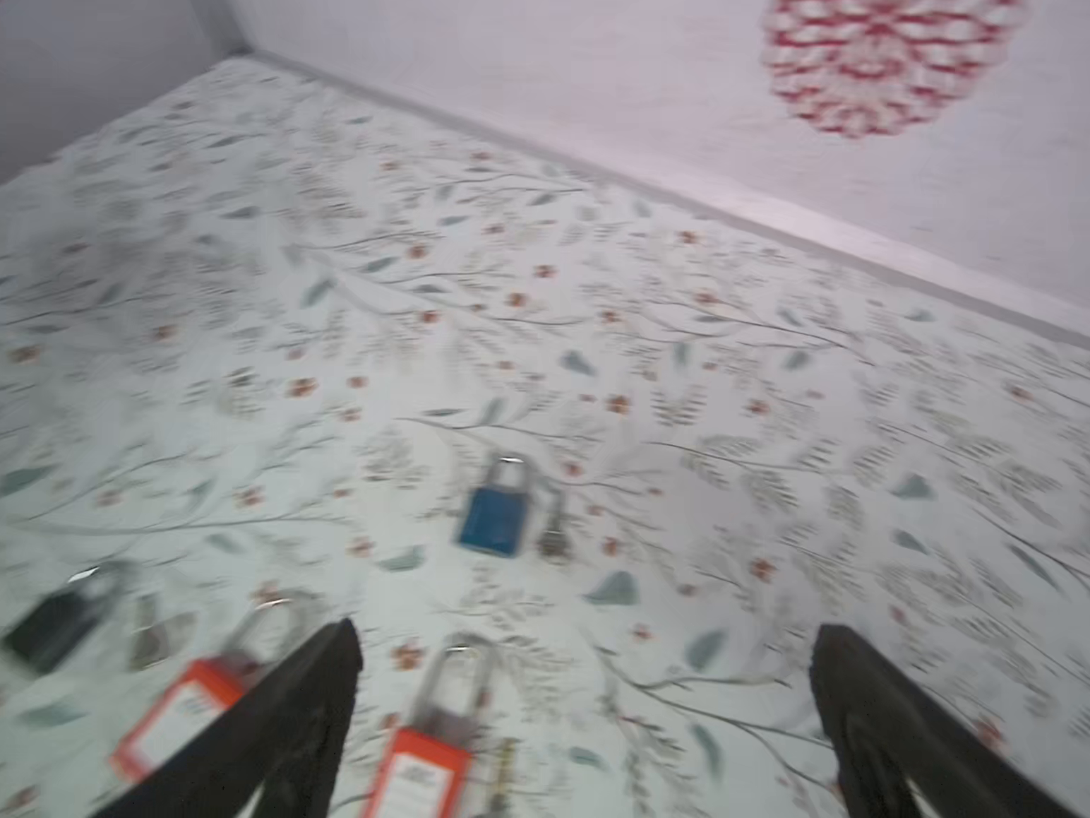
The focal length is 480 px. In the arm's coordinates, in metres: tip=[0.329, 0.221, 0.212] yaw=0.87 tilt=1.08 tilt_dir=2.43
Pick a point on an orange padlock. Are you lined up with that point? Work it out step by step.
Orange padlock: at (426, 760)
Going straight down, the gripper lands at: (576, 705)
Offset right in the image: about -0.071 m
Offset up in the image: about -0.021 m
Image right, in the arm's axes = (cos(yaw), sin(yaw)) = (cos(0.87), sin(0.87)) = (0.645, 0.764)
Image up, in the arm's axes = (-sin(yaw), cos(yaw)) = (-0.764, 0.645)
Move = offset right * image right + offset up * image up = -0.071 * (0.645, 0.764) + (-0.021) * (-0.764, 0.645) = (-0.030, -0.068) m
Goal = tip + move = (0.329, 0.221) + (-0.030, -0.068) = (0.299, 0.153) m
Length of the move = sqrt((-0.030)^2 + (-0.068)^2) = 0.074 m
Lined up (within 0.02 m)? 0.074 >= 0.02, so no
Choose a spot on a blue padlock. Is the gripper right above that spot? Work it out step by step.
Blue padlock: at (492, 525)
Going straight down, the gripper lands at: (576, 705)
Offset right in the image: about -0.052 m
Offset up in the image: about 0.088 m
Image right, in the arm's axes = (cos(yaw), sin(yaw)) = (cos(0.87), sin(0.87)) = (0.645, 0.764)
Image up, in the arm's axes = (-sin(yaw), cos(yaw)) = (-0.764, 0.645)
Move = offset right * image right + offset up * image up = -0.052 * (0.645, 0.764) + 0.088 * (-0.764, 0.645) = (-0.101, 0.017) m
Goal = tip + move = (0.329, 0.221) + (-0.101, 0.017) = (0.228, 0.238) m
Length of the move = sqrt((-0.101)^2 + 0.017^2) = 0.102 m
Lined up (within 0.02 m)? 0.102 >= 0.02, so no
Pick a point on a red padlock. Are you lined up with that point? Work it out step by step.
Red padlock: at (214, 681)
Going straight down, the gripper lands at: (576, 705)
Offset right in the image: about -0.182 m
Offset up in the image: about 0.009 m
Image right, in the arm's axes = (cos(yaw), sin(yaw)) = (cos(0.87), sin(0.87)) = (0.645, 0.764)
Image up, in the arm's axes = (-sin(yaw), cos(yaw)) = (-0.764, 0.645)
Move = offset right * image right + offset up * image up = -0.182 * (0.645, 0.764) + 0.009 * (-0.764, 0.645) = (-0.124, -0.133) m
Goal = tip + move = (0.329, 0.221) + (-0.124, -0.133) = (0.205, 0.088) m
Length of the move = sqrt((-0.124)^2 + (-0.133)^2) = 0.182 m
Lined up (within 0.02 m)? 0.182 >= 0.02, so no
